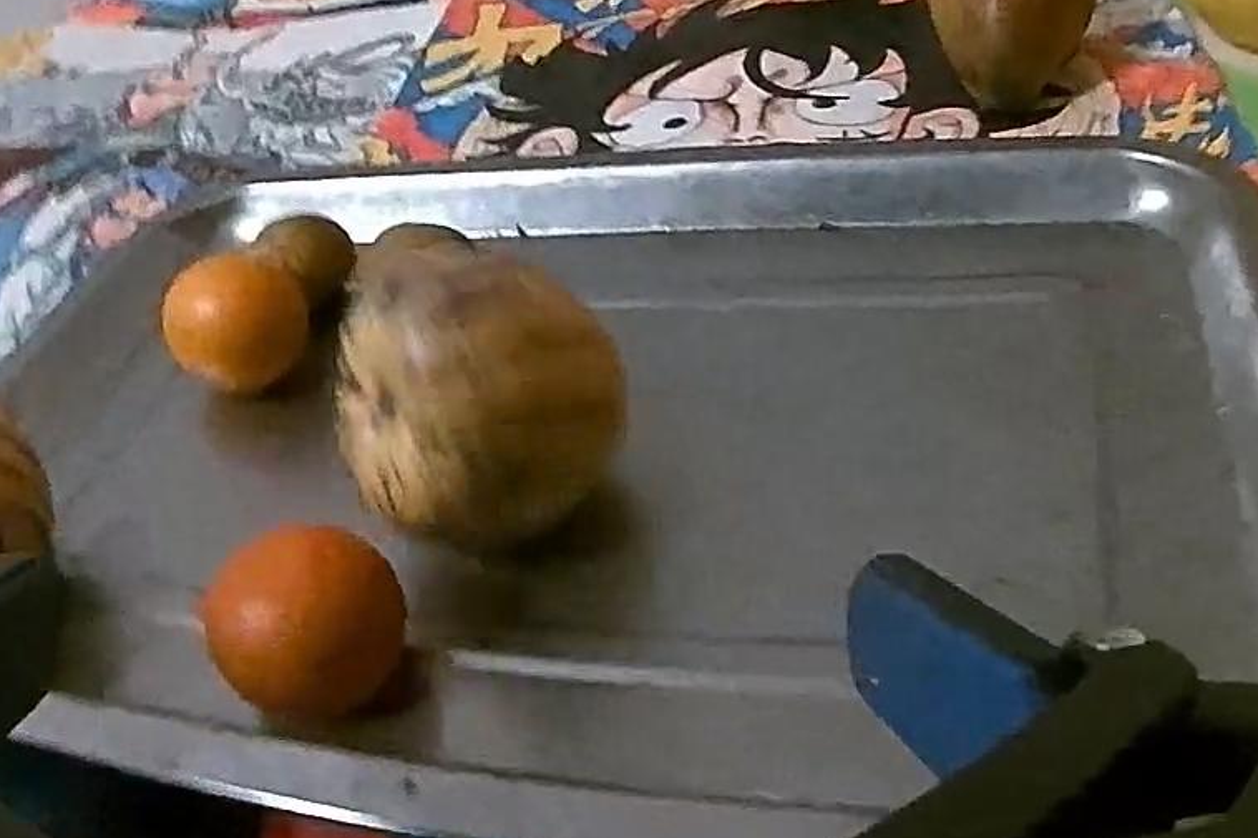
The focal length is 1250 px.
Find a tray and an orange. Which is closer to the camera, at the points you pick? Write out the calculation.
Tray: pixel (1187, 204), depth ≈ 24.8 cm
Orange: pixel (302, 623), depth ≈ 19.1 cm
Depths: 19.1 < 24.8
Answer: orange
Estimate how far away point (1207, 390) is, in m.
0.208
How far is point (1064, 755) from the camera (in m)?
0.069
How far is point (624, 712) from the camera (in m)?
0.190
